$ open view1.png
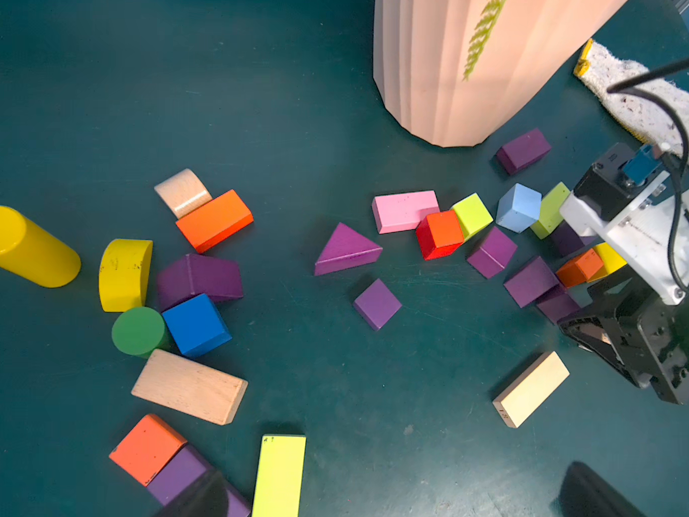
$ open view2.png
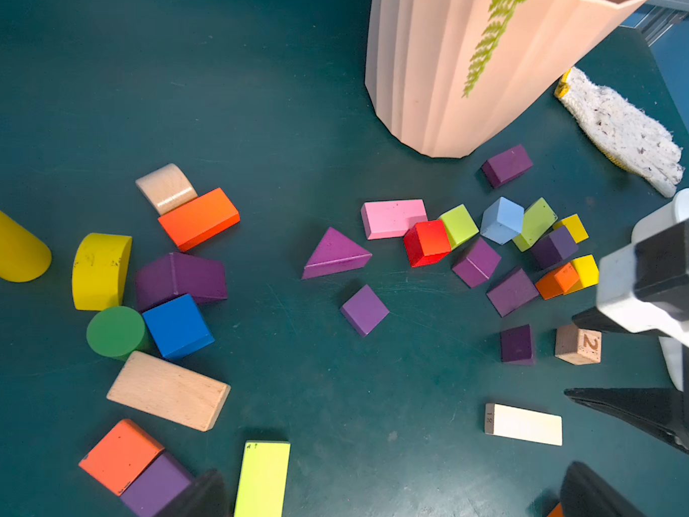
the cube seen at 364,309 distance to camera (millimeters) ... 278
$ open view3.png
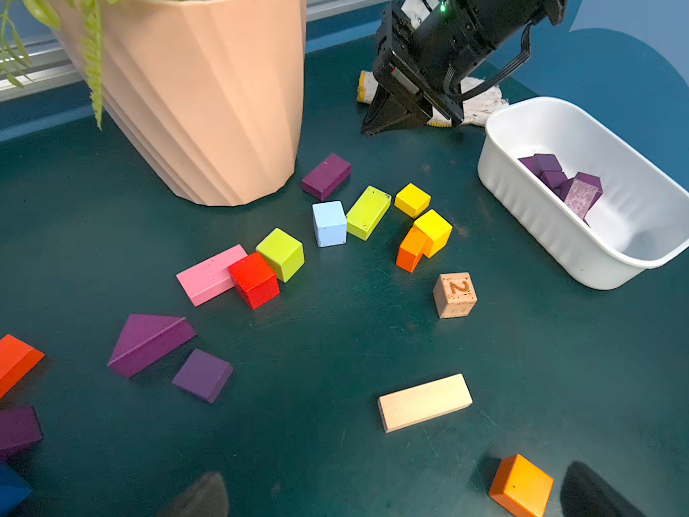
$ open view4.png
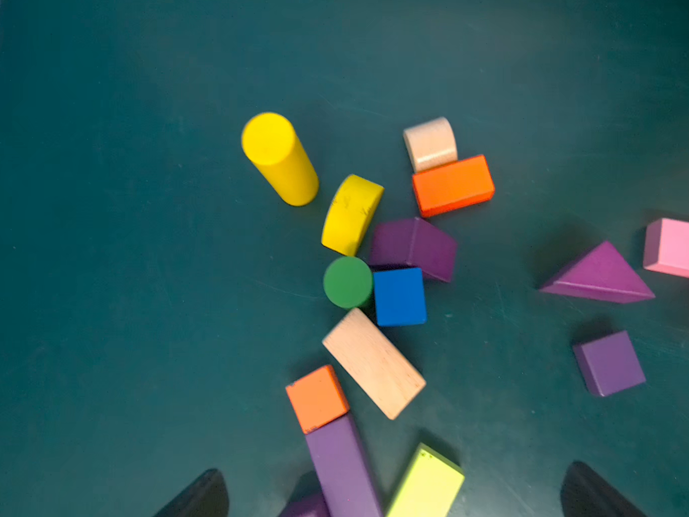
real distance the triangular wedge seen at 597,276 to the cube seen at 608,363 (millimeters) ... 50
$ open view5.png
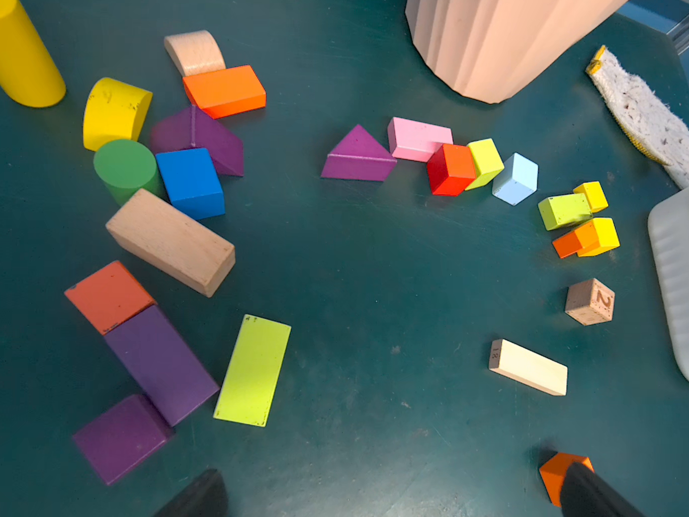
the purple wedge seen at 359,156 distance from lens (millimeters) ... 258
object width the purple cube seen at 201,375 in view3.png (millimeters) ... 34
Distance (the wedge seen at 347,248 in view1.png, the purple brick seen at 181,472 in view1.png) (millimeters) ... 178
